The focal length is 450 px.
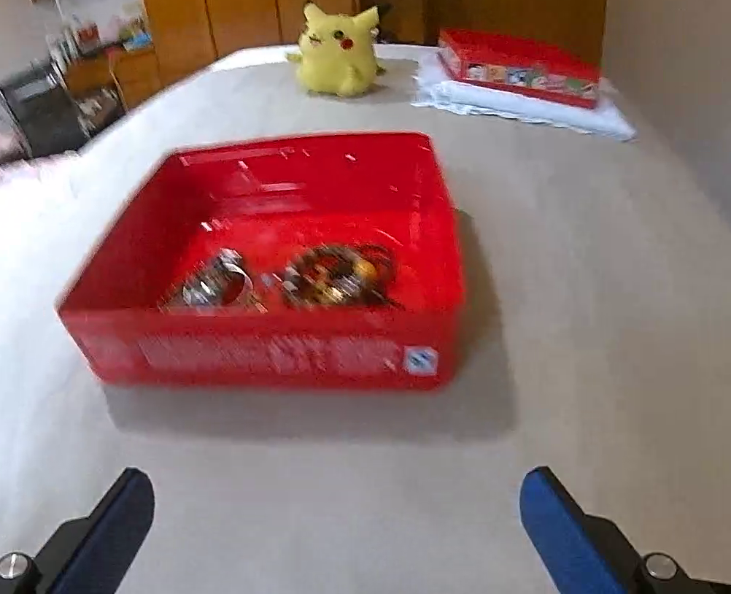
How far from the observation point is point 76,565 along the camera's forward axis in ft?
0.19

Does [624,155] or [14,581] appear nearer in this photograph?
[14,581]

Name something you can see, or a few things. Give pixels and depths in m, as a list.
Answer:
- watch (217, 288): 0.315 m
- beads (341, 277): 0.326 m

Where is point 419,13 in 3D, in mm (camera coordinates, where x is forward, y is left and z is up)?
(1966, -294, 1473)

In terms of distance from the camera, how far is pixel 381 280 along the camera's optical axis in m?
0.33

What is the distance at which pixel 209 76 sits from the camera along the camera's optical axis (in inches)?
34.34

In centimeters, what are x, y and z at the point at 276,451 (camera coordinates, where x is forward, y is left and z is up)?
(23.4, 4.9, -8.5)

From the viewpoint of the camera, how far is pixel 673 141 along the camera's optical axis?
137.6 cm

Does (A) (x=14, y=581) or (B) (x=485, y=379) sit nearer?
(A) (x=14, y=581)

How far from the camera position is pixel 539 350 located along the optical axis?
28.1 centimetres

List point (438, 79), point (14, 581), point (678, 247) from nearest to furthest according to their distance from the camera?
point (14, 581) → point (678, 247) → point (438, 79)

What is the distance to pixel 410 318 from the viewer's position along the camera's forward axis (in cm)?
22.1

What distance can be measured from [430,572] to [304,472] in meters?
0.09

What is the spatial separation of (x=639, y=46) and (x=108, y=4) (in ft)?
10.56

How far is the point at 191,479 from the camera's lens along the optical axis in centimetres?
22.0

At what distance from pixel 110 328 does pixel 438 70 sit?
27.96 inches

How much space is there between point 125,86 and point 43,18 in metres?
1.18

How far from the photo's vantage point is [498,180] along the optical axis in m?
0.45
